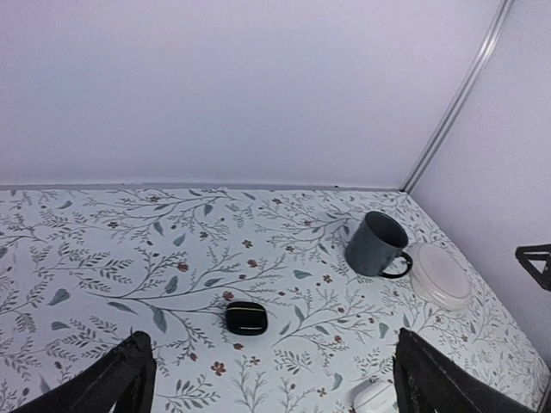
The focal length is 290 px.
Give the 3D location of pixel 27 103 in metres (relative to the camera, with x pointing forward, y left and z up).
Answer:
(0.318, 0.369, 0.149)

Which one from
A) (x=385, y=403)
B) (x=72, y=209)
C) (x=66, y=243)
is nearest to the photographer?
(x=385, y=403)

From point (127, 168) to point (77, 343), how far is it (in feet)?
1.027

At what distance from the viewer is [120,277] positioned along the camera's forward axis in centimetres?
33.7

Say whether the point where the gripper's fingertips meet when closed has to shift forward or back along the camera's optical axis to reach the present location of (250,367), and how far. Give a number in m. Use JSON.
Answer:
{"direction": "forward", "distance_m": 0.212}

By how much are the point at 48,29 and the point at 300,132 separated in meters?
0.488

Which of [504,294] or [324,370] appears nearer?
[324,370]

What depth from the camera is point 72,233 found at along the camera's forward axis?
1.160 feet

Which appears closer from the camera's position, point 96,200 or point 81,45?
point 81,45

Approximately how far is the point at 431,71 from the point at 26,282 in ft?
2.944

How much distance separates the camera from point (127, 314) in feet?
0.995

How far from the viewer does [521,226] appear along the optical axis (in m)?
0.579

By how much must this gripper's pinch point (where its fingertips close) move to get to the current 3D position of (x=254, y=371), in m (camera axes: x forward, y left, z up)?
(0.211, 0.022, -0.145)

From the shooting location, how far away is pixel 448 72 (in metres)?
0.637

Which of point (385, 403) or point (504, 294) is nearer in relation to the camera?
point (385, 403)

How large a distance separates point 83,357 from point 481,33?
3.519 ft

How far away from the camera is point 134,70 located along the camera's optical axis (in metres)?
0.372

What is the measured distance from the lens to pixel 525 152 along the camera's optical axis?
1.846ft

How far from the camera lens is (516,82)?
1.838ft

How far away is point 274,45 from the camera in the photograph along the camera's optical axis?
43.9cm

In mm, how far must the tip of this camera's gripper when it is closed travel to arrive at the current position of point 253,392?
249

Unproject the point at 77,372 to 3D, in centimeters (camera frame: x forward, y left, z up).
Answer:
(22.4, 20.4, -17.8)

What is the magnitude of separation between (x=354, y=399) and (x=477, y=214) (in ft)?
2.151

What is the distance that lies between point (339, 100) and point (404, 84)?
7.50 inches

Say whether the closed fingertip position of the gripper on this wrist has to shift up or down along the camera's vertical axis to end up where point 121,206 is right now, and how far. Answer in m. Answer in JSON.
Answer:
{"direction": "up", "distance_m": 0.045}

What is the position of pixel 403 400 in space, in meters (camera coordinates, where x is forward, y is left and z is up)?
(0.082, -0.047, -0.071)

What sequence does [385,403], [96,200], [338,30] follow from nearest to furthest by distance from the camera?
1. [385,403]
2. [96,200]
3. [338,30]
